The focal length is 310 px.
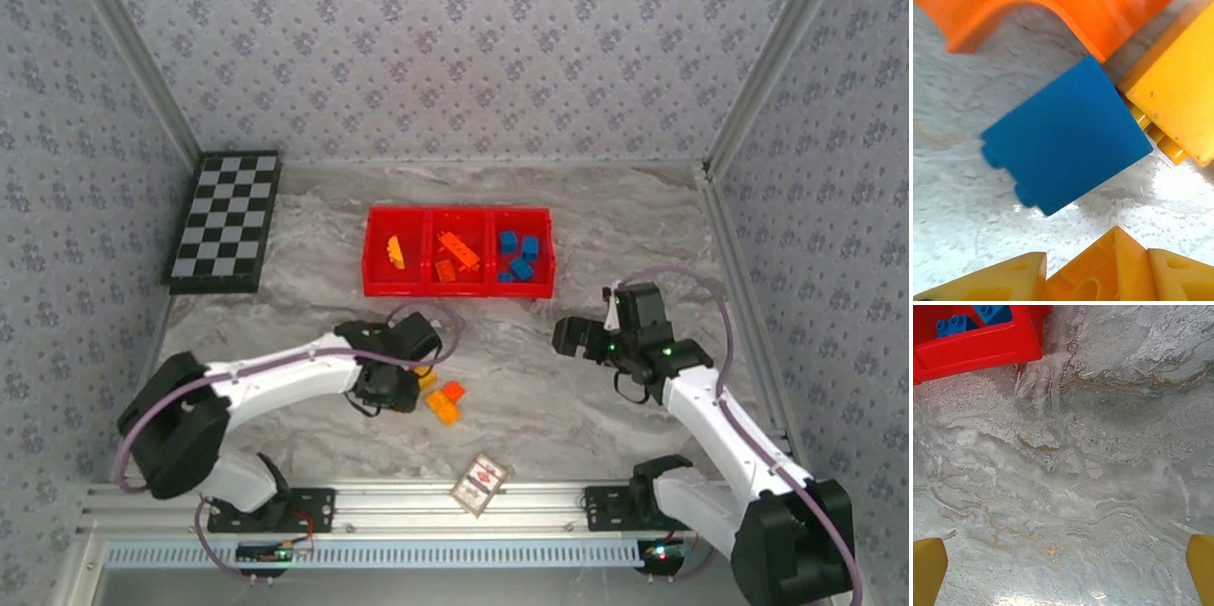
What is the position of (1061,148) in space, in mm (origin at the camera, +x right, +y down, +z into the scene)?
(0, -1, 86)

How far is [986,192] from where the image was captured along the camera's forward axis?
0.126m

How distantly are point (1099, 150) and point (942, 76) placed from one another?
0.067 m

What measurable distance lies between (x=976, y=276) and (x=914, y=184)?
0.067 m

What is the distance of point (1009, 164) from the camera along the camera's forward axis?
0.290ft

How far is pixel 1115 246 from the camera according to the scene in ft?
0.275

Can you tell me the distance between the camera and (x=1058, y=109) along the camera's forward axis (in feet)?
0.272

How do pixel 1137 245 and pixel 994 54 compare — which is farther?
pixel 994 54

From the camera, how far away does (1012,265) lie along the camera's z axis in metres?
0.080

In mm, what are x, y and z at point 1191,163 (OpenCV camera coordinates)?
(51, 5, 117)

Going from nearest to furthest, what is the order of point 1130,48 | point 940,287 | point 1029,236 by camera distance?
point 940,287
point 1130,48
point 1029,236

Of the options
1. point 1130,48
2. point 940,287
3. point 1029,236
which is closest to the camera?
point 940,287

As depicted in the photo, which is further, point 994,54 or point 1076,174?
point 994,54

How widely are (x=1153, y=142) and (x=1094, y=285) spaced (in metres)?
0.058

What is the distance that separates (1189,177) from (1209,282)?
5.9 cm

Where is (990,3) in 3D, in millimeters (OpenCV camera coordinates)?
(-21, -43, 91)

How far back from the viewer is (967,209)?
0.129 m

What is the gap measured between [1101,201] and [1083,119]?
5.1cm

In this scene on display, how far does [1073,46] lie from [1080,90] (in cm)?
3.4

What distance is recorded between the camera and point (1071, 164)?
0.087m

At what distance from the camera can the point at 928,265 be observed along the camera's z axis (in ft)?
0.454

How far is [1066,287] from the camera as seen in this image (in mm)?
88

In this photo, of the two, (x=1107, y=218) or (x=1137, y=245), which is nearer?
(x=1137, y=245)
